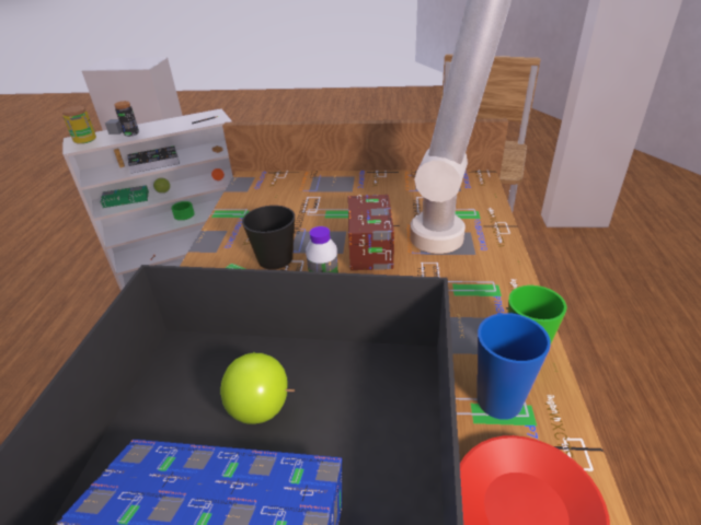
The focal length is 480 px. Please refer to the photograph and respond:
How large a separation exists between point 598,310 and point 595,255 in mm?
416

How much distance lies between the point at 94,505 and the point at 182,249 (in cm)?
195.7

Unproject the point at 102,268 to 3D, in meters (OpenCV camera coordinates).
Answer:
(-1.253, 0.030, 2.429)

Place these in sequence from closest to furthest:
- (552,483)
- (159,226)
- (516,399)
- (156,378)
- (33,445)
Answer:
(33,445)
(552,483)
(516,399)
(156,378)
(159,226)

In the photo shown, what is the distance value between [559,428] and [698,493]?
1245 millimetres

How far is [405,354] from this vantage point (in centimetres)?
64.7

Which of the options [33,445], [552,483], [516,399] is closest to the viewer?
[33,445]

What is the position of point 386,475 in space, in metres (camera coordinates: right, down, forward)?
(0.038, 0.226, 0.511)

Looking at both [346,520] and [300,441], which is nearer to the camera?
[346,520]

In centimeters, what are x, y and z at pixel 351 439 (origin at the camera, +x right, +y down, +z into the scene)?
(0.1, 20.1, 54.8)

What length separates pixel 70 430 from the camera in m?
0.508

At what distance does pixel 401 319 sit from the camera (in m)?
0.636

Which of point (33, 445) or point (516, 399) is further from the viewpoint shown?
point (516, 399)

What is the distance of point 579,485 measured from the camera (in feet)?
1.577

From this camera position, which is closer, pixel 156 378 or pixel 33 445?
pixel 33 445

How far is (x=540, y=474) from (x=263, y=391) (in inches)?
12.02

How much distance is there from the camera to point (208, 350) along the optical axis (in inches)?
26.32

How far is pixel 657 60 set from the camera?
204.2 cm

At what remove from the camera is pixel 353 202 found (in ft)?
2.755

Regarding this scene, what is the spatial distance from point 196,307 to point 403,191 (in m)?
0.526

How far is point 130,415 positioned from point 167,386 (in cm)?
5.3

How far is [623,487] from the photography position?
142.3 cm

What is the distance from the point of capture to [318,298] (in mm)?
630
